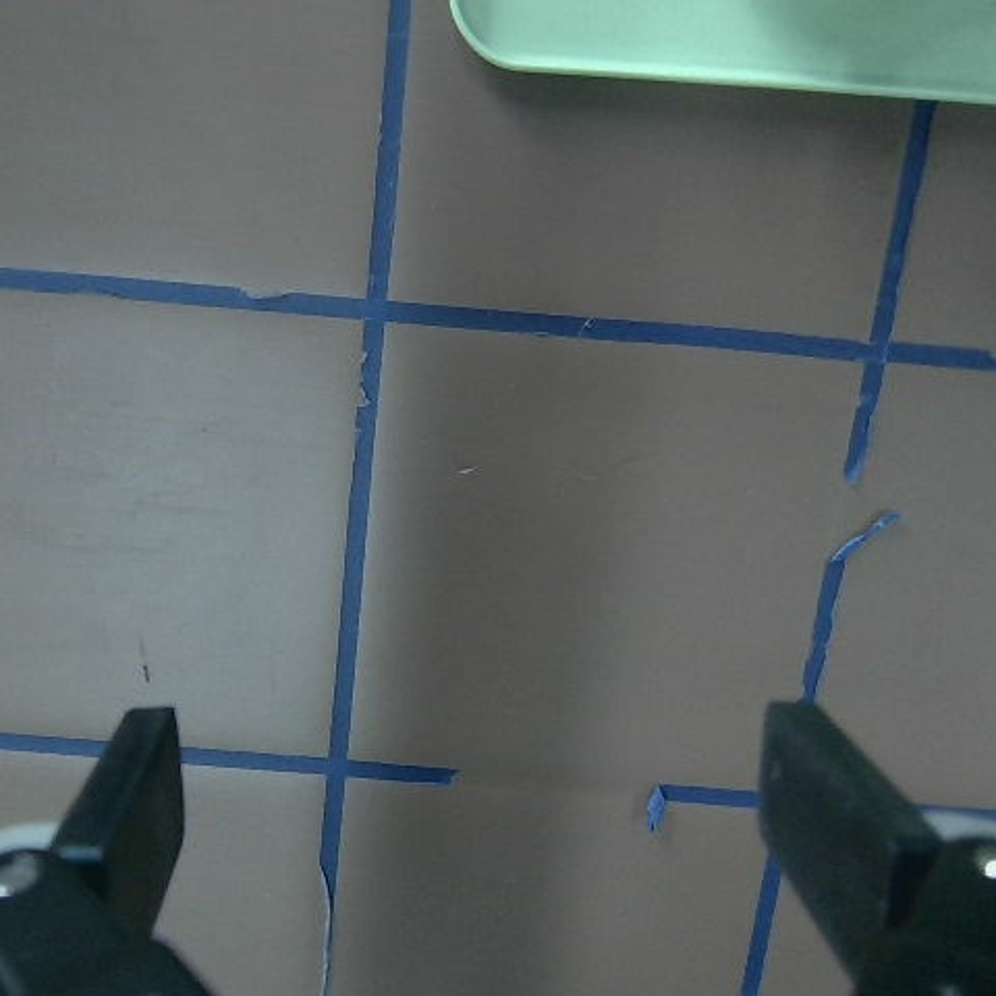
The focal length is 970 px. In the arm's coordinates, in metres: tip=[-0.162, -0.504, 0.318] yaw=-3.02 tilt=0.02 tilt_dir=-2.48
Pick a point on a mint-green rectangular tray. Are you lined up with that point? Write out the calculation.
Mint-green rectangular tray: pixel (936, 50)
Where the gripper would land: (427, 445)
Offset right in the picture ≈ 0.229 m
Offset up in the picture ≈ 0.174 m
Picture right, in the arm's axes = (cos(yaw), sin(yaw)) = (cos(-3.02), sin(-3.02)) = (-0.993, -0.121)
Picture up, in the arm's axes = (-sin(yaw), cos(yaw)) = (0.121, -0.993)
Move = offset right * picture right + offset up * picture up = 0.229 * (-0.993, -0.121) + 0.174 * (0.121, -0.993) = (-0.206, -0.200) m
New position = tip + move = (-0.162, -0.504) + (-0.206, -0.200) = (-0.368, -0.704) m
Length of the move = sqrt((-0.206)^2 + (-0.200)^2) = 0.287 m
Lined up (within 0.02 m)? 0.287 >= 0.02, so no
